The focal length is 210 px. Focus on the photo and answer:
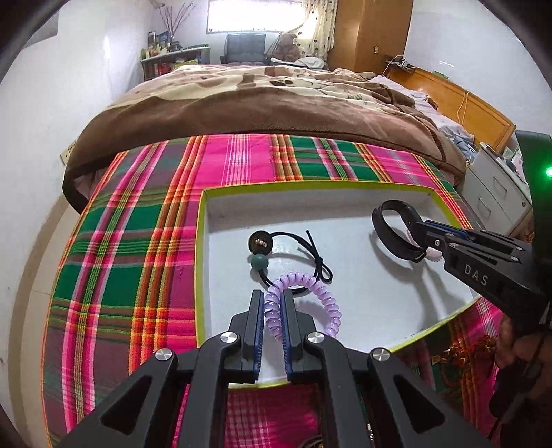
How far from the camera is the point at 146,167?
0.238 meters

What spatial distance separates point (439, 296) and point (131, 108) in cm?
84.3

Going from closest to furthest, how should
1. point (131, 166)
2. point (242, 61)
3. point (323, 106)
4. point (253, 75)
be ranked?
point (131, 166) → point (323, 106) → point (253, 75) → point (242, 61)

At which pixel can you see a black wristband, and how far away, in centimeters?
[390, 238], 16.6 centimeters

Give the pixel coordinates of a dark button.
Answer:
(260,243)

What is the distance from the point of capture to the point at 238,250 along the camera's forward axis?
0.569ft

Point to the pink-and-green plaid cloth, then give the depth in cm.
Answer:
[131,241], 16.9 cm

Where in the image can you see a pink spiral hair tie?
(433, 256)

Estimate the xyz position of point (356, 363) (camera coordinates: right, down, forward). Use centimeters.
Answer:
(3.1, 4.5, 6.5)

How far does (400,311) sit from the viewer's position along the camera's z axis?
0.147 m

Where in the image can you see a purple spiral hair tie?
[328, 303]

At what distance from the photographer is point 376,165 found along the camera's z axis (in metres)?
0.286

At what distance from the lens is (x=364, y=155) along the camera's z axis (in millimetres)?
301

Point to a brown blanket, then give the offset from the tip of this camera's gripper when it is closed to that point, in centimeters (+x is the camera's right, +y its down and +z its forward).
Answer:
(259,110), offset (-4.2, -42.3, 41.5)

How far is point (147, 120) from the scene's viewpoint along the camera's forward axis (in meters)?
0.468

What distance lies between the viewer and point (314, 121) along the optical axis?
0.564 m

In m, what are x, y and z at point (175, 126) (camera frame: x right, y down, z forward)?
(-0.271, -0.318, 0.480)

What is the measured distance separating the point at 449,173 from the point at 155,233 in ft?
3.513

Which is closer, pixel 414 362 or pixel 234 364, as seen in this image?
pixel 234 364

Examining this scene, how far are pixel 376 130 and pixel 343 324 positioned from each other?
0.714 metres

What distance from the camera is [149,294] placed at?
142 millimetres

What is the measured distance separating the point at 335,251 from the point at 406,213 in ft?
0.282

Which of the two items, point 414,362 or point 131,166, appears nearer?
point 414,362
